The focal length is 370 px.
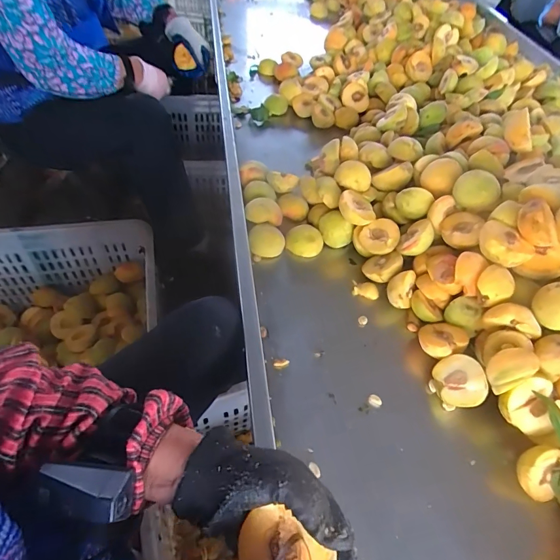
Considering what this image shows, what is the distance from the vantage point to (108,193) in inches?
47.83

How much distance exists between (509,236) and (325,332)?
28.4 cm

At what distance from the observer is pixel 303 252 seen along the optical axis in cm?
61.3

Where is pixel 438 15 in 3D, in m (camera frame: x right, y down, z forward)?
(0.523, -0.872, 1.209)

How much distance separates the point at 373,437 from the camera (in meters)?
0.445

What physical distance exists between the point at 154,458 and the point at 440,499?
1.064 feet

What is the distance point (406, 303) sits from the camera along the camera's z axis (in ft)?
1.813

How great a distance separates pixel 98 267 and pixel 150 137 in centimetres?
36.0

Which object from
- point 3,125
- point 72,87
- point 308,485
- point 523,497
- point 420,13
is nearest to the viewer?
point 308,485

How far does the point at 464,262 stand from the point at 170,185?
0.905 meters

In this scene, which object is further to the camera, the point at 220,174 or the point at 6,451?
the point at 220,174

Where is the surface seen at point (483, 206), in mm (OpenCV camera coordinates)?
(319, -115, 575)

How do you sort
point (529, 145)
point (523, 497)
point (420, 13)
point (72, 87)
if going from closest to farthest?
point (523, 497)
point (529, 145)
point (72, 87)
point (420, 13)

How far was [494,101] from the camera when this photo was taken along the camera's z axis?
884 mm

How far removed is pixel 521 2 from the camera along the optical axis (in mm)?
1606

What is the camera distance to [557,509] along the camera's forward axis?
1.357 ft

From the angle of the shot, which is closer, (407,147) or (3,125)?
(407,147)

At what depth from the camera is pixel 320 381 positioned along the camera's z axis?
48.3 centimetres

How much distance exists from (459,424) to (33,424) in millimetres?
479

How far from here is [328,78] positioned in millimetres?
1038

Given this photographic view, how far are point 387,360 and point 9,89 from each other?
1027 millimetres

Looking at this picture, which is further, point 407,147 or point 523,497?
point 407,147

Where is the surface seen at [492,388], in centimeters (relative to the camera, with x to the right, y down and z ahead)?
(25.5, 13.0, 44.1)
